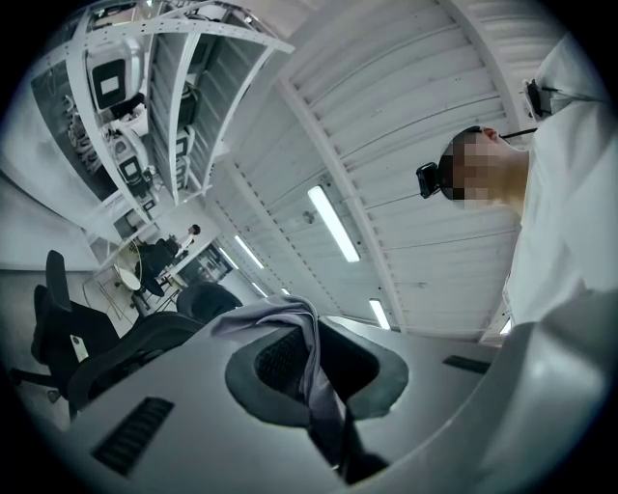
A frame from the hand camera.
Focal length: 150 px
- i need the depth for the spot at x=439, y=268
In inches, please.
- Looks like 69.3 inches.
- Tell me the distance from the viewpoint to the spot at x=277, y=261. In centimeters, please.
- The camera is 435.6 centimeters from the spot at x=277, y=261.
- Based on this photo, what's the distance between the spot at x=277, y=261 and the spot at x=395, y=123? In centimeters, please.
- ~413.5 centimeters
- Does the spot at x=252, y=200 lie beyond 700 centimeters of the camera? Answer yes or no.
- no
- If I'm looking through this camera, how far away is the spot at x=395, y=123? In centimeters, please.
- Maybe 108.0 centimeters.
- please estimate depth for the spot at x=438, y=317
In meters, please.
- About 2.320 meters from the camera.
